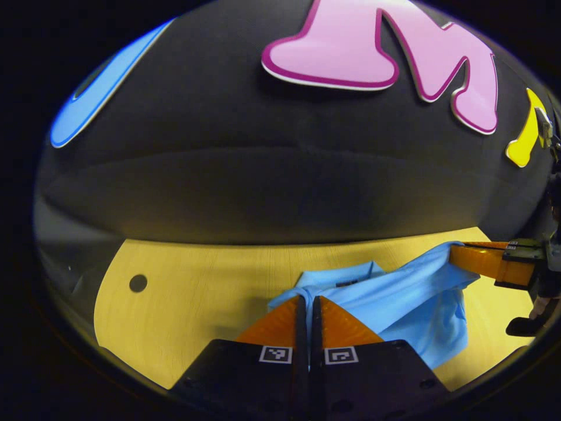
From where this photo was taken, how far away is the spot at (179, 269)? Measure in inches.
about 12.8 in

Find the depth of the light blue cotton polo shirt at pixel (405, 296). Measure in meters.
about 0.140 m

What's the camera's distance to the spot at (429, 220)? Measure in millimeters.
about 298 mm

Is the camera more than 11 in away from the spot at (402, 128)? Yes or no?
no

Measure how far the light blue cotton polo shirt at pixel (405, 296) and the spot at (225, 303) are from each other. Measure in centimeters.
about 26.3 cm

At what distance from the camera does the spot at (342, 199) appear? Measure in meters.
about 0.241 m

